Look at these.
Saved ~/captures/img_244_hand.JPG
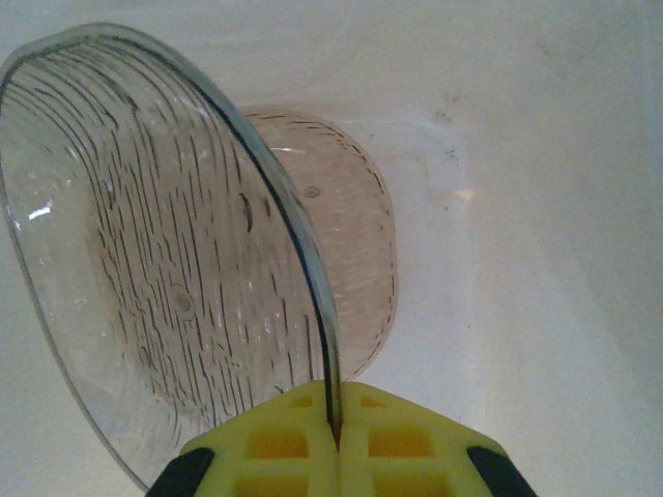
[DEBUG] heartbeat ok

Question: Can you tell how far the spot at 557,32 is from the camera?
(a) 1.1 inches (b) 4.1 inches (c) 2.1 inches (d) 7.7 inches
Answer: d

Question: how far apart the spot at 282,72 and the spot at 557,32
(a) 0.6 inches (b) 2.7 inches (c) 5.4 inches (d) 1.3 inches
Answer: c

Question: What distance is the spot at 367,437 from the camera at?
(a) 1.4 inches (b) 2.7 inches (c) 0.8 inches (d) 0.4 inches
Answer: b

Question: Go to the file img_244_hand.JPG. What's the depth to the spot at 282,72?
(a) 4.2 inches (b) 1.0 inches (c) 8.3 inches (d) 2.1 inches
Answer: c

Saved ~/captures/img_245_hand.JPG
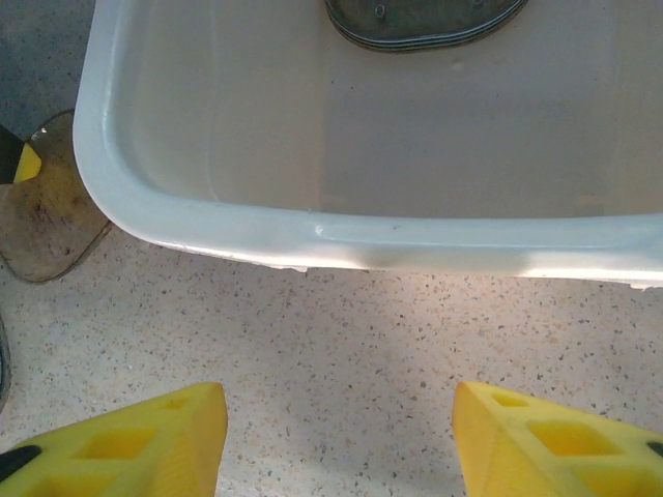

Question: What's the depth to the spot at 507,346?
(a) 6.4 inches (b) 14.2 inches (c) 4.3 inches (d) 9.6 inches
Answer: d

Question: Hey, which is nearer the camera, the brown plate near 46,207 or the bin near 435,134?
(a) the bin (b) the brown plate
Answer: a

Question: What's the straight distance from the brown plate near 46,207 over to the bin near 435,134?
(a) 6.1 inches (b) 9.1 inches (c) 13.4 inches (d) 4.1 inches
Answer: c

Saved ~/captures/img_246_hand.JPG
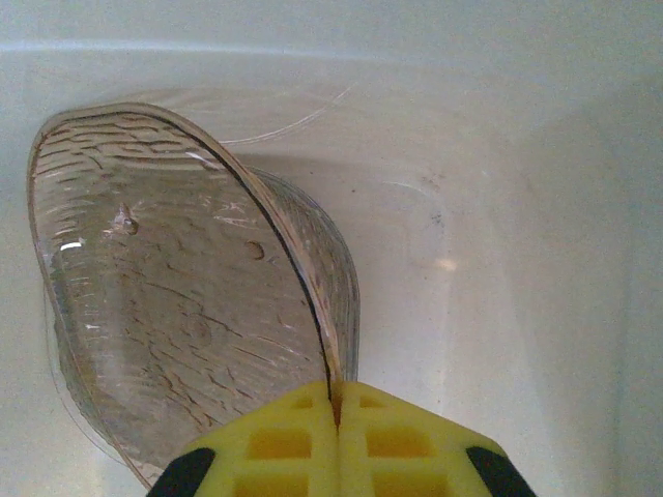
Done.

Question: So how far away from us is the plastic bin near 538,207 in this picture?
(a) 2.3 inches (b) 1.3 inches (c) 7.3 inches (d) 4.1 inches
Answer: c

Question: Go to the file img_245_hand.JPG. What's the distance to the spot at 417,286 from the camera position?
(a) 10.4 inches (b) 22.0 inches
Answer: a

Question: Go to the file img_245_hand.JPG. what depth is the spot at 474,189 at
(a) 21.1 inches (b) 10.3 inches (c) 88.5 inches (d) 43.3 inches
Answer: b

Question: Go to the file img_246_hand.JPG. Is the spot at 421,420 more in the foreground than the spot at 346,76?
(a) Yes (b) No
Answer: a

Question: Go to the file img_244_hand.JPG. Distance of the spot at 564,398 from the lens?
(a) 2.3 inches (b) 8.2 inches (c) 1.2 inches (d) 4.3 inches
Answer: b

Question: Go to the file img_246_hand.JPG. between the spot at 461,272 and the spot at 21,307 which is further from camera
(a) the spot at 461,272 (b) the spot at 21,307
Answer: b

